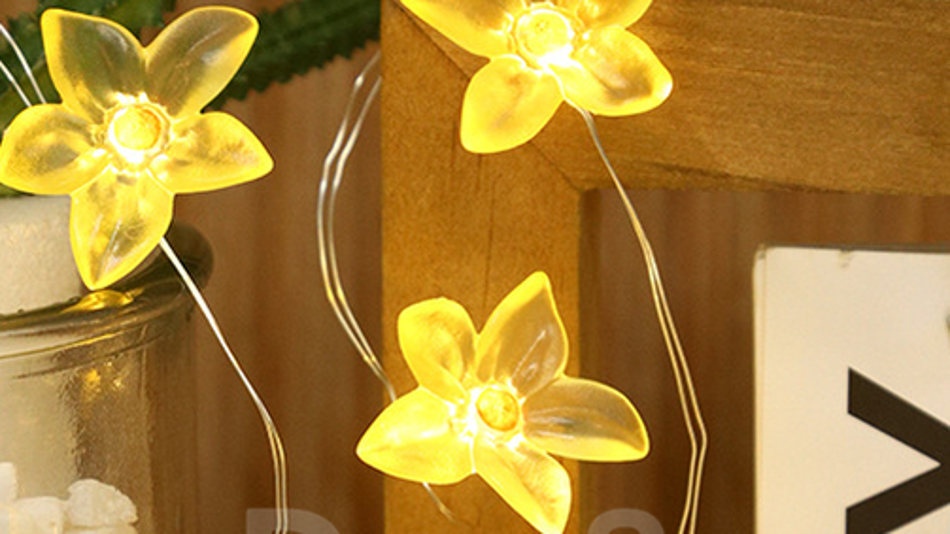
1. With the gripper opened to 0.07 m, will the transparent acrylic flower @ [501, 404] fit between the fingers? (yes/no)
yes
